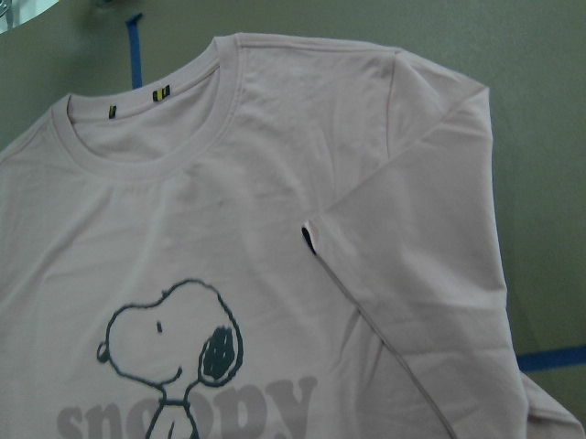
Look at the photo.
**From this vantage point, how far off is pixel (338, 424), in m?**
0.259 m

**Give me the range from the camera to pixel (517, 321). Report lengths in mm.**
243 mm

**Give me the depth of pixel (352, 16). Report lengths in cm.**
32.1 cm

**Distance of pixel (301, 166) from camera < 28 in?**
Yes

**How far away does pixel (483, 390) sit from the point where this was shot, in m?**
0.231 m

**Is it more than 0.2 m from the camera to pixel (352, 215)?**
Yes

